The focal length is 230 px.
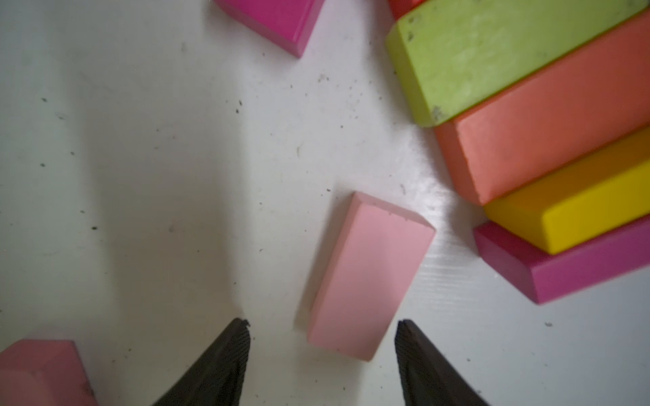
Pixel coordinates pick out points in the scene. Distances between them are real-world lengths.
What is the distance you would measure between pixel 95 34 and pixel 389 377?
18.3 cm

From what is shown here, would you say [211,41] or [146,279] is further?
[146,279]

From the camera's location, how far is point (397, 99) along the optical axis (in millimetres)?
80

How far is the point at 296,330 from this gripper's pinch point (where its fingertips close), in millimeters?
22

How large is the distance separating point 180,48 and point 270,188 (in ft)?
0.177

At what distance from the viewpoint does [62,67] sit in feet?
0.264

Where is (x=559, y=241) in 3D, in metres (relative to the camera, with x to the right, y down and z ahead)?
(0.068, 0.011, 0.065)

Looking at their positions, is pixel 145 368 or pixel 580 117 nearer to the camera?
pixel 580 117

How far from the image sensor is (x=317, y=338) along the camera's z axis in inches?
3.74

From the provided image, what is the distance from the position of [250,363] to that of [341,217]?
88 millimetres

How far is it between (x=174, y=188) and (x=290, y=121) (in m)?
0.054

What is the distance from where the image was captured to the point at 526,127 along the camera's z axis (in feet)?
0.223

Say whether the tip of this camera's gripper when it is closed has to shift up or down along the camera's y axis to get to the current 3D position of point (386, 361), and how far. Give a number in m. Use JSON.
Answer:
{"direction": "down", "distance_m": 0.025}

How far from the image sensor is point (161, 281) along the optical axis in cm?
10.5

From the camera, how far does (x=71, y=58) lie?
7.9 cm

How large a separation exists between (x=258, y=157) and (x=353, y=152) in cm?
3.6

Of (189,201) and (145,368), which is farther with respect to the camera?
(145,368)

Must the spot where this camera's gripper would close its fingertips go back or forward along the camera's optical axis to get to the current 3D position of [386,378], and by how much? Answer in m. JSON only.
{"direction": "forward", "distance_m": 0.022}

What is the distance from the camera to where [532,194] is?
7.1 centimetres

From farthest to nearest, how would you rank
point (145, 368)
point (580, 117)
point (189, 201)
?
1. point (145, 368)
2. point (189, 201)
3. point (580, 117)

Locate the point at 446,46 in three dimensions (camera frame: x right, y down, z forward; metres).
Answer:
(0.034, -0.041, 0.063)

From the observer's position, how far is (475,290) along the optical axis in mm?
102

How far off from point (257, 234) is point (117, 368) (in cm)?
11.1

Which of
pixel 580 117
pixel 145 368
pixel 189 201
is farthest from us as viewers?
pixel 145 368

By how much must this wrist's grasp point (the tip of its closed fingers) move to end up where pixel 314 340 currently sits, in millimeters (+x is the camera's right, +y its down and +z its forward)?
(-4, 4, 0)

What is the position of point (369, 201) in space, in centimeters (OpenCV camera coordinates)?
(1.7, 0.0, 8.2)

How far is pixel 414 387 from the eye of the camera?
80mm
